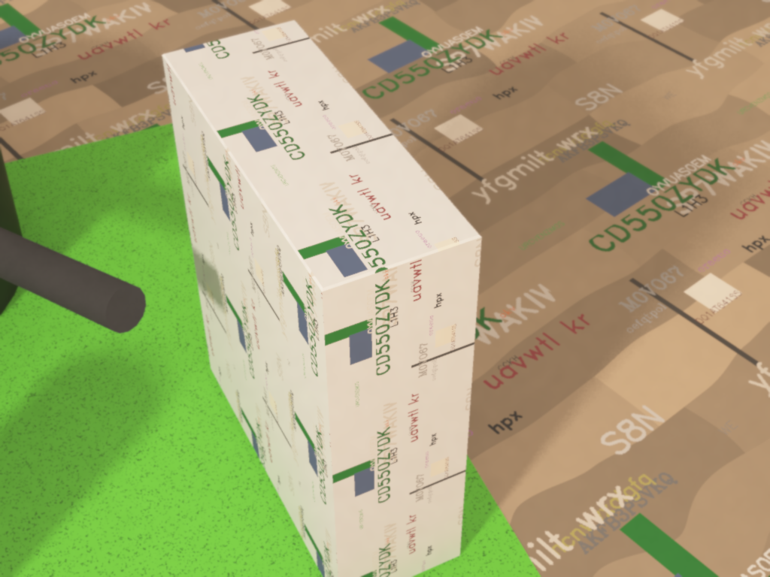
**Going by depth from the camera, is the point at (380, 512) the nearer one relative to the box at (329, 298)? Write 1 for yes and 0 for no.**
0

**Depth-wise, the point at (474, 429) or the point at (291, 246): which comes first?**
The point at (291, 246)

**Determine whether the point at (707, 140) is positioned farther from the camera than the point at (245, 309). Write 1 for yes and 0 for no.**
1

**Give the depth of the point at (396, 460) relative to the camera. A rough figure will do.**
50 centimetres

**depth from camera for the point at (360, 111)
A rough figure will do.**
49 centimetres

